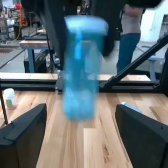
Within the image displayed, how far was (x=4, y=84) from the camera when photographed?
607mm

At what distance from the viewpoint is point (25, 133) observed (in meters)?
0.063

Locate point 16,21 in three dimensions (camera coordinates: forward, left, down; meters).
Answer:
(4.576, 2.137, -1.964)

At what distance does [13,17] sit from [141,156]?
538.1cm

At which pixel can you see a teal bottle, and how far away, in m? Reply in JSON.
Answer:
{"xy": [81, 70], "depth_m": 0.108}

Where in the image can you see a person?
(130, 28)

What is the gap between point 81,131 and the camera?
0.406m

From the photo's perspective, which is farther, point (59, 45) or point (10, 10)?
point (10, 10)

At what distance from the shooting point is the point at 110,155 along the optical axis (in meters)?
0.342

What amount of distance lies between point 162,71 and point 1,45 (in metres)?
5.155

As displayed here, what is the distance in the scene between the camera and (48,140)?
14.60 inches

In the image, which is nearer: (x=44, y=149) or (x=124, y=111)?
(x=124, y=111)

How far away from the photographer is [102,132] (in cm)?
40.8

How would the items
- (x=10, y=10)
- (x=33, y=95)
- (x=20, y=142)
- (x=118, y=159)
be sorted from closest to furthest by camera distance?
(x=20, y=142) < (x=118, y=159) < (x=33, y=95) < (x=10, y=10)

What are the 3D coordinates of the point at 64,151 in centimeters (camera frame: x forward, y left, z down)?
(34.3, 4.6, 15.6)

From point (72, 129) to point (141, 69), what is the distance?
149.9 centimetres

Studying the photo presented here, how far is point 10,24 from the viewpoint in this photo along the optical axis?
14.984 feet

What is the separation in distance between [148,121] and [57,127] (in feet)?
1.196

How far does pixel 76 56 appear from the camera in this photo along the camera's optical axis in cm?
10.6
